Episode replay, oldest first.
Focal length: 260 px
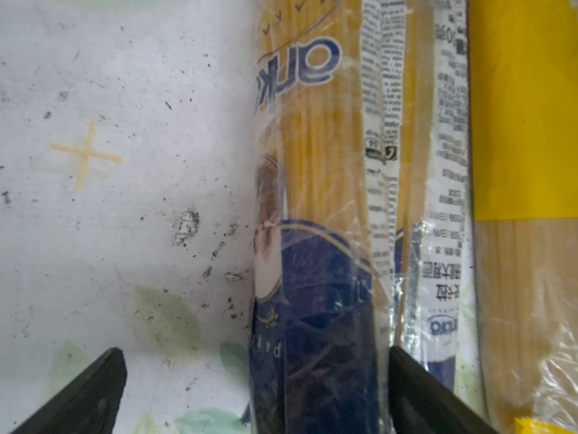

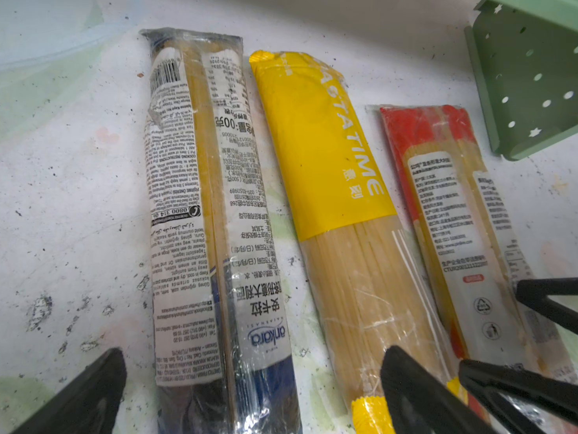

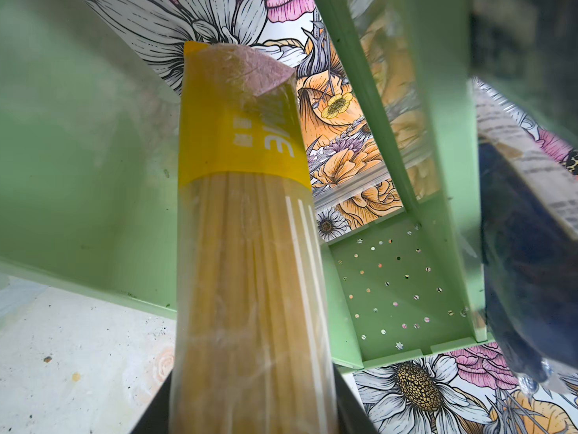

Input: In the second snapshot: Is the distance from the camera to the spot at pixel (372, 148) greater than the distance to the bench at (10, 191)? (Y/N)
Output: Y.
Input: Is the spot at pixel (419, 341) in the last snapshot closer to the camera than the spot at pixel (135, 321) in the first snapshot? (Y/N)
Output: N.
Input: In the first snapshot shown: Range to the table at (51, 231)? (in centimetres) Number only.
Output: 11.3
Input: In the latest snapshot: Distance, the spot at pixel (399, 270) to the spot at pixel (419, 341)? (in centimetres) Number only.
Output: 9.7
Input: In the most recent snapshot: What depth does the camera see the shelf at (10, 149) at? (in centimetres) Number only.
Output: 10.0
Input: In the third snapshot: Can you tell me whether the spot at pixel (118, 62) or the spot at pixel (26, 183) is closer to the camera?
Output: spot at pixel (26, 183)
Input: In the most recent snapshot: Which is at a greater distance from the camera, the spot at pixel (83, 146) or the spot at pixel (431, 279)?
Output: spot at pixel (431, 279)
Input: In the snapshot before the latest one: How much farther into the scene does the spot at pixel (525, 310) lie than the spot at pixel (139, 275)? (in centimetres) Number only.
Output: 5.6
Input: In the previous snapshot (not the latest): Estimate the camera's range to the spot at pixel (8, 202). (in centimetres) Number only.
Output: 14.7
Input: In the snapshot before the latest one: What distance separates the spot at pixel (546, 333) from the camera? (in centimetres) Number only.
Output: 21.8
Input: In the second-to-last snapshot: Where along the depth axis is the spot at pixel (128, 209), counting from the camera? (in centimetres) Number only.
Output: 17.1
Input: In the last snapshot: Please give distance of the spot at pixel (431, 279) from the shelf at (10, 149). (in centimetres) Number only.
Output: 46.5
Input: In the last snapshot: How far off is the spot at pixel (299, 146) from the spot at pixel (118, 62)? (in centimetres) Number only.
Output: 17.8
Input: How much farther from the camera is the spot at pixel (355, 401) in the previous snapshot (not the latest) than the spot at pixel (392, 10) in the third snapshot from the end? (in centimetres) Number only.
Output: 3.1
